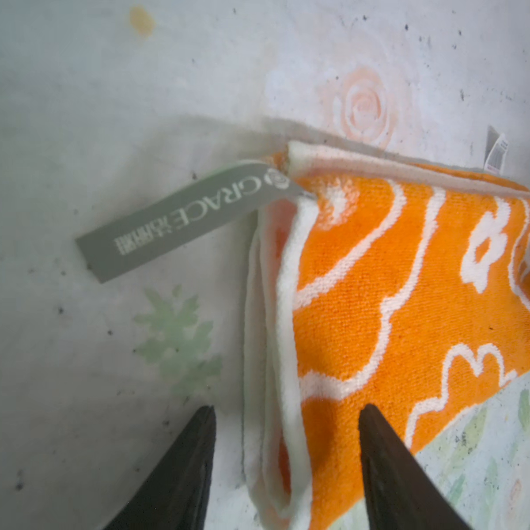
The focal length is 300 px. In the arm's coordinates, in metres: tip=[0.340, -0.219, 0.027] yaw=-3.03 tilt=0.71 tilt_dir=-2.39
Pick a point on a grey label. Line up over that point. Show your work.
Grey label: pixel (187, 220)
Going straight down, the gripper lands at: (285, 427)
Offset right in the image ≈ -0.029 m
Offset up in the image ≈ 0.060 m
Image right, in the arm's axes = (cos(yaw), sin(yaw)) = (cos(-3.03), sin(-3.03)) = (-0.994, -0.111)
Image up, in the arm's axes = (-sin(yaw), cos(yaw)) = (0.111, -0.994)
Move = offset right · image right + offset up · image up = -0.029 · (-0.994, -0.111) + 0.060 · (0.111, -0.994) = (0.035, -0.056) m
New position = tip + move = (0.340, -0.219) + (0.035, -0.056) = (0.375, -0.275) m
Length of the move = √(0.035² + (-0.056)²) = 0.066 m
Already lined up (within 0.02 m)? 0.066 ≥ 0.02, so no
